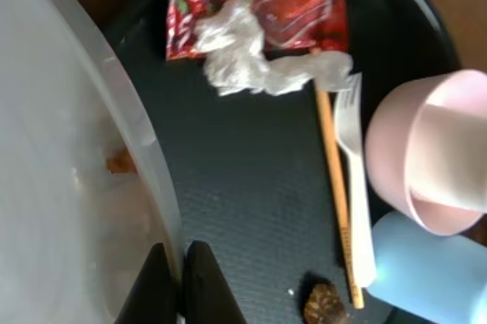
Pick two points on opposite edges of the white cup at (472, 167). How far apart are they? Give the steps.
True size ≈ 6.0 cm
Opposite edges: (462, 208), (485, 119)
Apparent size = √((485 - 462)² + (208 - 119)²) = 92 px
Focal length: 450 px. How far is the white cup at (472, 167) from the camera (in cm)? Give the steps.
Distance = focal length × true size / apparent size = 450 × 6.0 / 92 = 29.3 cm
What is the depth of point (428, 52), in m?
0.34
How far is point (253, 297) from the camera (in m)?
0.30
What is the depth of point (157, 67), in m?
0.25
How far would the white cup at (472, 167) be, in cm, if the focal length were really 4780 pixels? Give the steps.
Distance = focal length × true size / apparent size = 4780 × 6.0 / 92 = 311.7 cm
